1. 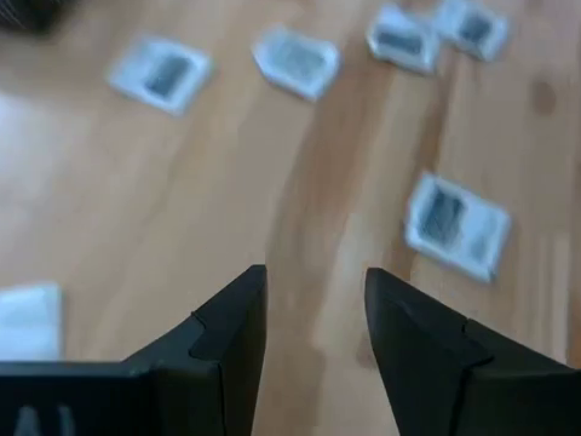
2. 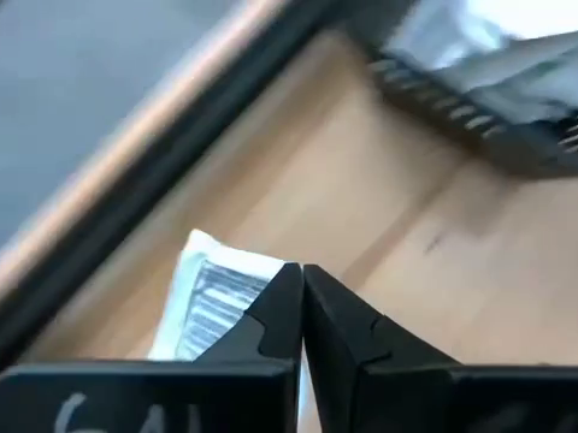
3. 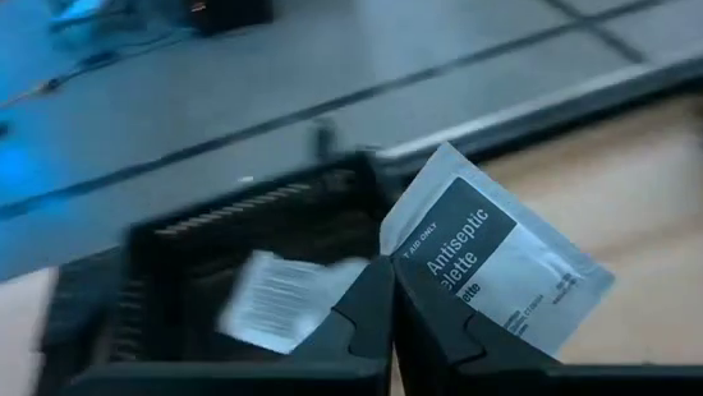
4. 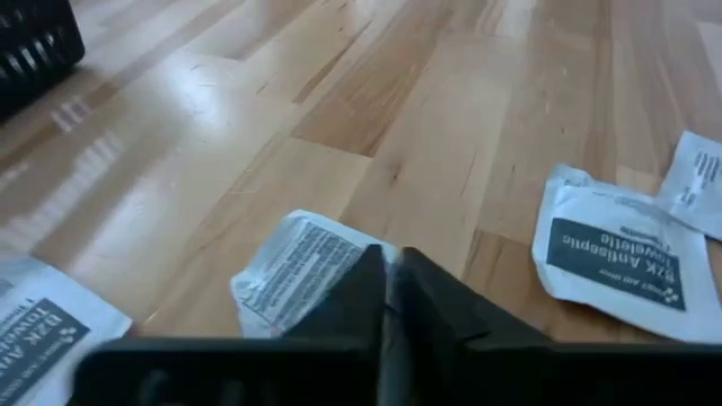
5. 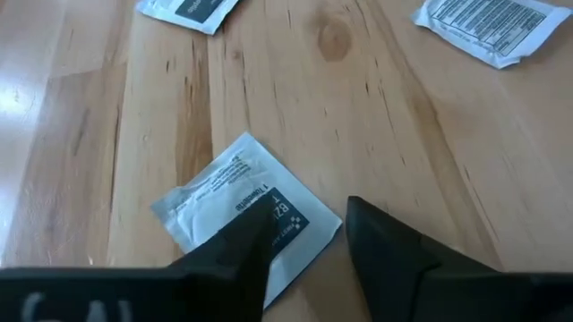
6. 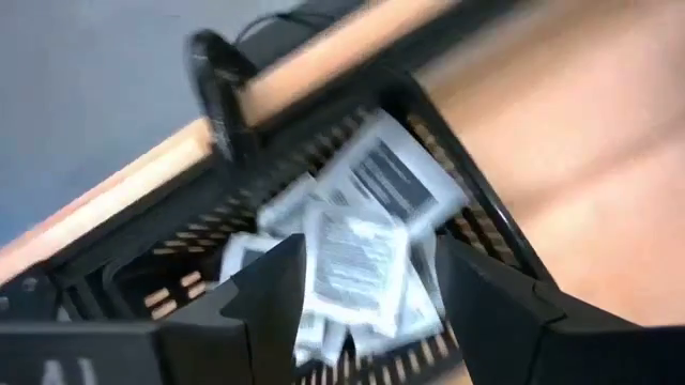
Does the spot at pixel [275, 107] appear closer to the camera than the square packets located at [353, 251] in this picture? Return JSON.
{"estimate": false}
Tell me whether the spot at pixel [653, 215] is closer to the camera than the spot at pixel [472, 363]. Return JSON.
{"estimate": false}
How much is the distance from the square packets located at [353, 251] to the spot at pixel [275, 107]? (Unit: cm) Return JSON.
{"estimate_cm": 8.2}
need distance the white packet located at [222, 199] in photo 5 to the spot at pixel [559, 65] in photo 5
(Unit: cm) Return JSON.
{"estimate_cm": 13.8}
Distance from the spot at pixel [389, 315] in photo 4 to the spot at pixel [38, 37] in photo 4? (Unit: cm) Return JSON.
{"estimate_cm": 20.6}
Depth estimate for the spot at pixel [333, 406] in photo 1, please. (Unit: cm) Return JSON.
{"estimate_cm": 19.9}
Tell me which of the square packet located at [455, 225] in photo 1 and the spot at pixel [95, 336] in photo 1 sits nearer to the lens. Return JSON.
{"estimate": "spot at pixel [95, 336] in photo 1"}
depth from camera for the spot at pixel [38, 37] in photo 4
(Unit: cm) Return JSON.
{"estimate_cm": 17.0}
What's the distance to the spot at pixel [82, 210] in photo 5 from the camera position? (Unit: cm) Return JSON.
{"estimate_cm": 10.9}
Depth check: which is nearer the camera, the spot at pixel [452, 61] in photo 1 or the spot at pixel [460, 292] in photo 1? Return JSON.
{"estimate": "spot at pixel [460, 292] in photo 1"}
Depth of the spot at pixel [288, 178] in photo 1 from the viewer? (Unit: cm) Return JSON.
{"estimate_cm": 25.2}
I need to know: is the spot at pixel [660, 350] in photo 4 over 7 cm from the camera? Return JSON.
{"estimate": false}
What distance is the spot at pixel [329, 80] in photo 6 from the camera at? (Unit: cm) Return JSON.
{"estimate_cm": 16.5}
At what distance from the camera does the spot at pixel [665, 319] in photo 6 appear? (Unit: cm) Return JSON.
{"estimate_cm": 17.3}
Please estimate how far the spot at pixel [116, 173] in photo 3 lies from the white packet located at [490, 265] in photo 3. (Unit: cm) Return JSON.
{"estimate_cm": 191.1}
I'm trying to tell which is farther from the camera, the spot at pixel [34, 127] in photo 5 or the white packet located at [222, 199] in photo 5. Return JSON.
{"estimate": "spot at pixel [34, 127] in photo 5"}
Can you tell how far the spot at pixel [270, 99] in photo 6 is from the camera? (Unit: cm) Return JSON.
{"estimate_cm": 17.6}
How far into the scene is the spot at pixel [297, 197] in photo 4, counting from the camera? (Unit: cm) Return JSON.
{"estimate_cm": 15.2}
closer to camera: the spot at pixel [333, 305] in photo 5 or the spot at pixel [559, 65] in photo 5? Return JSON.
{"estimate": "spot at pixel [333, 305] in photo 5"}
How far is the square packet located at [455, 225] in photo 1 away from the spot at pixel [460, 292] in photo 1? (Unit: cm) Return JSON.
{"estimate_cm": 4.3}
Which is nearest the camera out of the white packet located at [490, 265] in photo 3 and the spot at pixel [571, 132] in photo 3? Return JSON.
{"estimate": "white packet located at [490, 265] in photo 3"}
